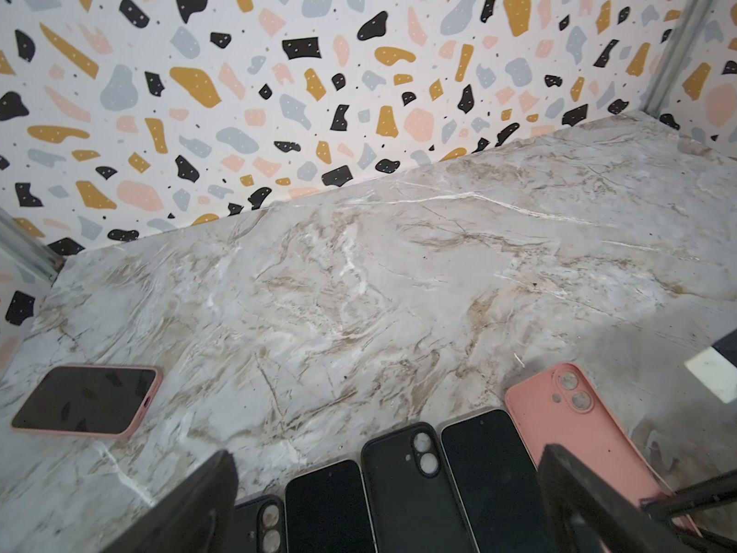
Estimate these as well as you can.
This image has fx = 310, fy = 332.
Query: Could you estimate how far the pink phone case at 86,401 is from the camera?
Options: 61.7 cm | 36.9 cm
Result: 36.9 cm
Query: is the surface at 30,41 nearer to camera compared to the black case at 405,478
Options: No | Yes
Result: No
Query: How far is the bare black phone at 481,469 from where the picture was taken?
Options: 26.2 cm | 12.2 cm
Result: 26.2 cm
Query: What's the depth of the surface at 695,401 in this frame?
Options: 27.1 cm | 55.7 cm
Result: 27.1 cm
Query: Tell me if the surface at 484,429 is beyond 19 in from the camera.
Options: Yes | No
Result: No
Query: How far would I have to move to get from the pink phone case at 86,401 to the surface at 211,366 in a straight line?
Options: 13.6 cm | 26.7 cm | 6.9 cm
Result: 13.6 cm
